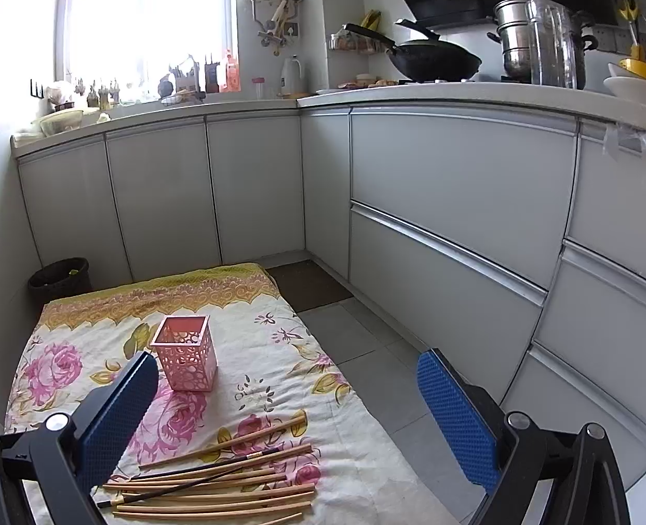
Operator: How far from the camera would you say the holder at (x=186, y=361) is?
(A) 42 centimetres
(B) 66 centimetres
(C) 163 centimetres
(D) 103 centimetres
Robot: (A) 42 centimetres
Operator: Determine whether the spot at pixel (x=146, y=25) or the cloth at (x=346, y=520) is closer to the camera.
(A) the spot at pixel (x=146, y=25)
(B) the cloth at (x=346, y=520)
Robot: (B) the cloth at (x=346, y=520)
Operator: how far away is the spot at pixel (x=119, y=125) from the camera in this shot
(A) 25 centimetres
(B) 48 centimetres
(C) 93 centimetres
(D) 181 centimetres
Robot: (C) 93 centimetres
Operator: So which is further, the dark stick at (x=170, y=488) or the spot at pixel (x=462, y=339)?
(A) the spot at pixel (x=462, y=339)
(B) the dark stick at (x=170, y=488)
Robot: (A) the spot at pixel (x=462, y=339)
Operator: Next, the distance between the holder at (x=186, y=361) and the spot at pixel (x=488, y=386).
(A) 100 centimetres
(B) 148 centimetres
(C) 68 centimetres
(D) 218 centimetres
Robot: (C) 68 centimetres
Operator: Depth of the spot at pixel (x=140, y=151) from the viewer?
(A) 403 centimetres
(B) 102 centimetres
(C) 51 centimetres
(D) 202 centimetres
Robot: (B) 102 centimetres
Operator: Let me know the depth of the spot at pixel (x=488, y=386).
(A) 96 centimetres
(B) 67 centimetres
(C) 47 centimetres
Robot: (B) 67 centimetres
